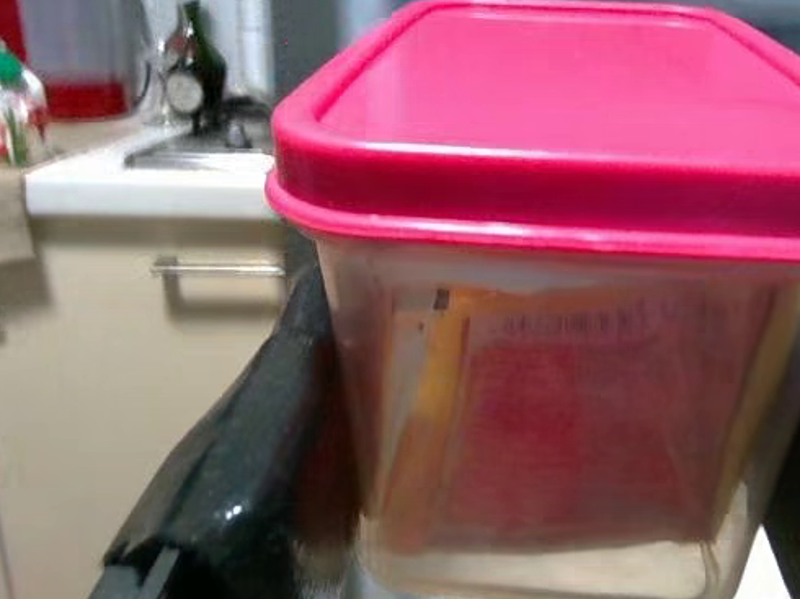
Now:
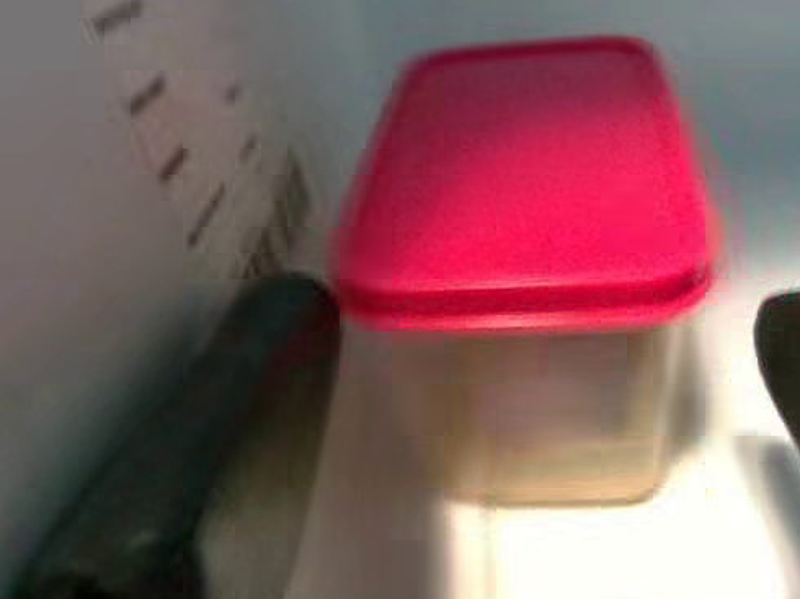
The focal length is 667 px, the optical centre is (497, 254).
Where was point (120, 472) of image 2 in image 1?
on the gripper
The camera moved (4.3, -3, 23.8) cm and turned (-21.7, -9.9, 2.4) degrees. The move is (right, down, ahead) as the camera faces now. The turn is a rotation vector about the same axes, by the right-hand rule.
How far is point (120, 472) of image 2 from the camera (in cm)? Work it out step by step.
In image 1: it moves with the camera, so can't triangulate
Estimated depth ≈ 6.0 cm
